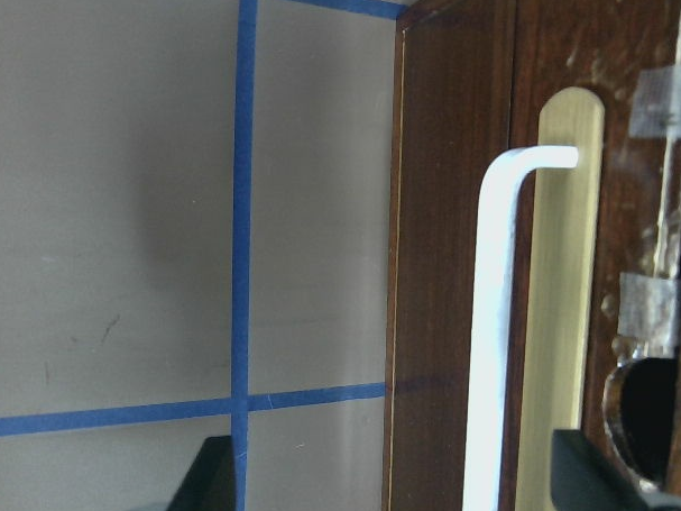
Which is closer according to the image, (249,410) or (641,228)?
(641,228)

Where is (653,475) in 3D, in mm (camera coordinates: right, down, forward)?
(96, 68, 157)

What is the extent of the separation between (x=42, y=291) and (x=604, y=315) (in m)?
0.26

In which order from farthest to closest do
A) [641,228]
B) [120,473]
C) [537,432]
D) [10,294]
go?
[120,473] → [10,294] → [537,432] → [641,228]

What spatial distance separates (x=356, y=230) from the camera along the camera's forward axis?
0.33 meters

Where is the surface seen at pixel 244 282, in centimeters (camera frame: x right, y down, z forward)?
(-5.7, 1.6, 30.6)

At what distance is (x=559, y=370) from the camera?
18.4 centimetres

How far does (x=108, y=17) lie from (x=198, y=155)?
0.08 metres

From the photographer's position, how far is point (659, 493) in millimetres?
155

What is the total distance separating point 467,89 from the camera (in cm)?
24.8

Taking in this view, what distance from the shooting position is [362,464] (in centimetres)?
34.8

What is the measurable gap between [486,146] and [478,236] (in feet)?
0.23

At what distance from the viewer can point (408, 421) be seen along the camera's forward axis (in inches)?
12.40

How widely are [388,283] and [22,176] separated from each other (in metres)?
0.21

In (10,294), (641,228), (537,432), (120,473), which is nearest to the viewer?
(641,228)

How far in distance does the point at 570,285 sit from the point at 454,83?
0.414 feet

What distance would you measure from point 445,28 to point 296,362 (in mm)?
208

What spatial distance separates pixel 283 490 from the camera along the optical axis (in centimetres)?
33.1

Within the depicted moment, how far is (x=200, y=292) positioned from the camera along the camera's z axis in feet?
0.98

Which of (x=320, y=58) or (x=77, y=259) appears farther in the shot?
(x=320, y=58)

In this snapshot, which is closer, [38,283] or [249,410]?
[38,283]

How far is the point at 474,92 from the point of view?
0.24m

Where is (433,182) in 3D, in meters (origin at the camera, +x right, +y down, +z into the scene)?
(0.050, -0.039, 0.280)
